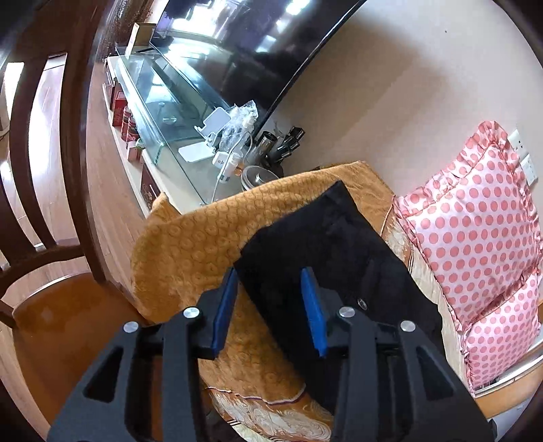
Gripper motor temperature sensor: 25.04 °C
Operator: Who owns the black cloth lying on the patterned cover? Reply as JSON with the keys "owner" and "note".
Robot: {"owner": null, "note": "The photo can't show who owns the cloth."}
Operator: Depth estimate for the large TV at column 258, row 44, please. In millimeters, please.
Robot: 489
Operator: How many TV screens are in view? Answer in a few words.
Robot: One TV screen.
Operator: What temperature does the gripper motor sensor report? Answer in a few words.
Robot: 25.04 °C
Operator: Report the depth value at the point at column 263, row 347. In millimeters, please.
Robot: 131
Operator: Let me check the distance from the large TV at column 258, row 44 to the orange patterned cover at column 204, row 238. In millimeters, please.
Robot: 670
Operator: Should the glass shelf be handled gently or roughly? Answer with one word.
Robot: Gently
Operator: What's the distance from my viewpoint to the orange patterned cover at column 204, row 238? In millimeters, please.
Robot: 154
